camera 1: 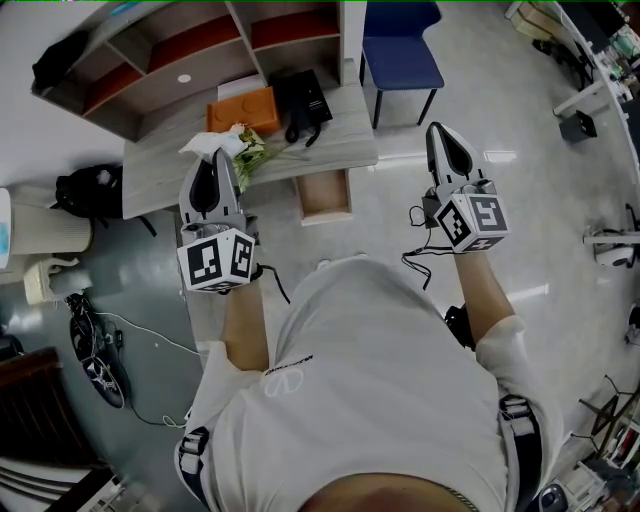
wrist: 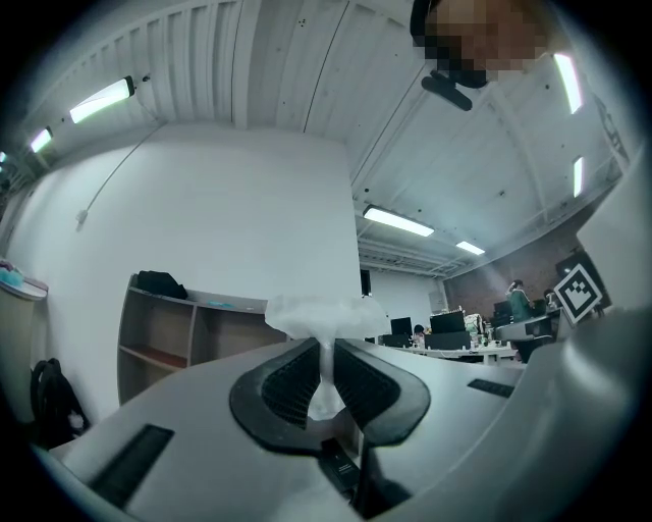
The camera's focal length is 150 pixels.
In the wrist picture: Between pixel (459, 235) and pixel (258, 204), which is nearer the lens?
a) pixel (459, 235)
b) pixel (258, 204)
b
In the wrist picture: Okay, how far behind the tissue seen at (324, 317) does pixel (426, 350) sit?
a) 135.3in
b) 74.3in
b
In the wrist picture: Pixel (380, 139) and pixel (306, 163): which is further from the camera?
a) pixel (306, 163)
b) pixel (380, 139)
b
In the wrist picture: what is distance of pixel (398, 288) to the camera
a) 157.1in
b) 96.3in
a
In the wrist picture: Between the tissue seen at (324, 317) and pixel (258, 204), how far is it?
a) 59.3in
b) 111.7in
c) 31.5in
c
